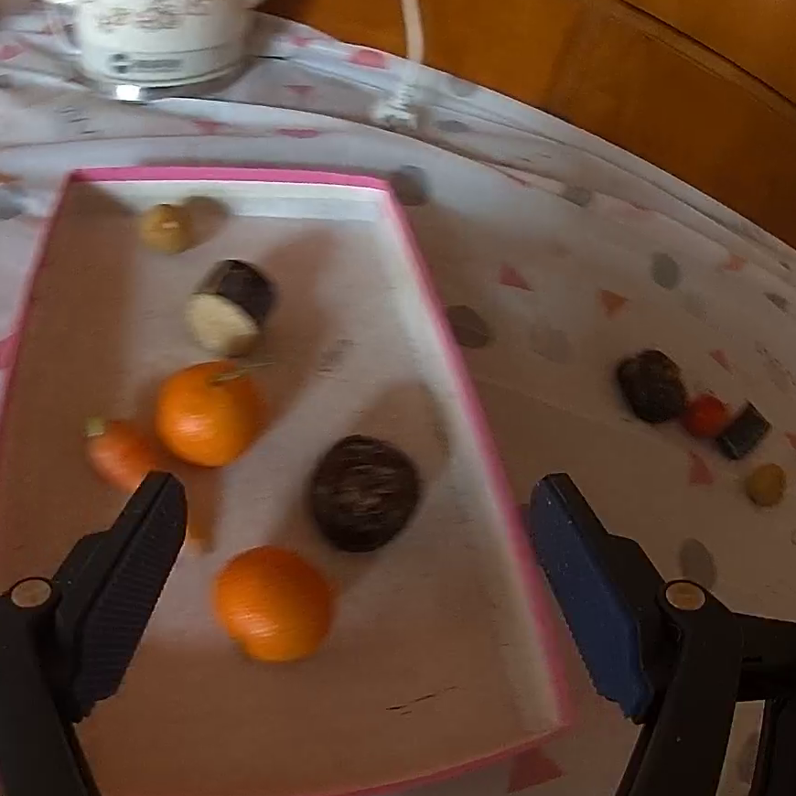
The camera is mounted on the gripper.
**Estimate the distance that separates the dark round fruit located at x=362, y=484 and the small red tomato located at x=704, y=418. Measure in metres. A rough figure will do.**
It's about 0.23 metres.

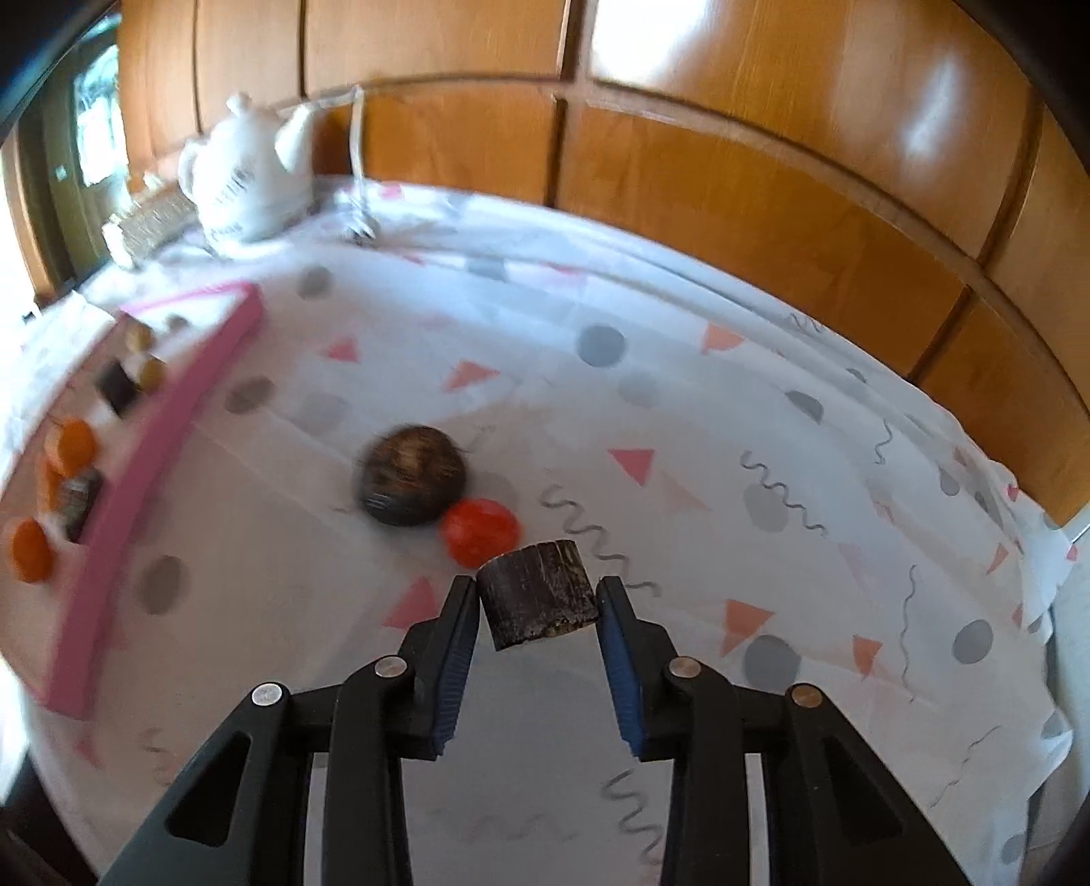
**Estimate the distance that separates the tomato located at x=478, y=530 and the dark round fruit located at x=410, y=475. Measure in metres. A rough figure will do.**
It's about 0.04 metres.

